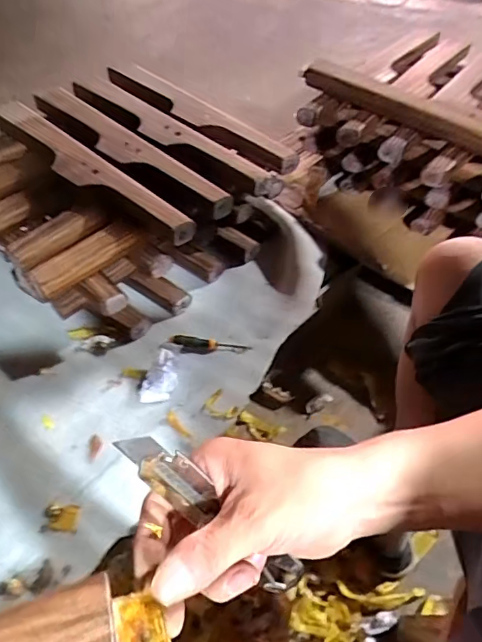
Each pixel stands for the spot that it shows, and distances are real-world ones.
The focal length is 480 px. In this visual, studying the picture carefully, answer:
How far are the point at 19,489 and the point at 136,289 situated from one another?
1.341 ft

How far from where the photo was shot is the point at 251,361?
80.5cm

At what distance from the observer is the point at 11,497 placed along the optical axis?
2.109 ft

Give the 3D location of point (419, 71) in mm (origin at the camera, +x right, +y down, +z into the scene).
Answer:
(421, -587, 1130)

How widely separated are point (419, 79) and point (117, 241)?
2.629 feet

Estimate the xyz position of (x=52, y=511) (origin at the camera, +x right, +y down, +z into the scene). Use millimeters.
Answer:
(-246, 249, 628)

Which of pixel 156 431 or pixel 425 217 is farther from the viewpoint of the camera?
pixel 425 217

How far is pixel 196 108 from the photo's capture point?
102.1cm

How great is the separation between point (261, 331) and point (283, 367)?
156 mm

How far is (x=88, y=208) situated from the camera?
0.868 metres

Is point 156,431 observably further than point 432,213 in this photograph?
No

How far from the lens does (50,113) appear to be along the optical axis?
1.019 m

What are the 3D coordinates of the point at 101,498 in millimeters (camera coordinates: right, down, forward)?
(-188, 240, 650)

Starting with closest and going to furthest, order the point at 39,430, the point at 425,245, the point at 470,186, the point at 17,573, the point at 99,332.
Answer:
the point at 17,573
the point at 39,430
the point at 99,332
the point at 470,186
the point at 425,245

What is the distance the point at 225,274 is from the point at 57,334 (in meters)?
0.328

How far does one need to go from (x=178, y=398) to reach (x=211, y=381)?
59mm

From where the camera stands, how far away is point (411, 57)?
1193 mm

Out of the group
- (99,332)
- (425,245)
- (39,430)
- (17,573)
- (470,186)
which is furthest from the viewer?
(425,245)

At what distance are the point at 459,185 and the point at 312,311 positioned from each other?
1.269ft

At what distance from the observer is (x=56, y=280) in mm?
727

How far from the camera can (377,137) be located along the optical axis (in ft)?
3.344

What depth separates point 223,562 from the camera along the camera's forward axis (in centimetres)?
23.3

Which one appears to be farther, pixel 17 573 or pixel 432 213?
pixel 432 213
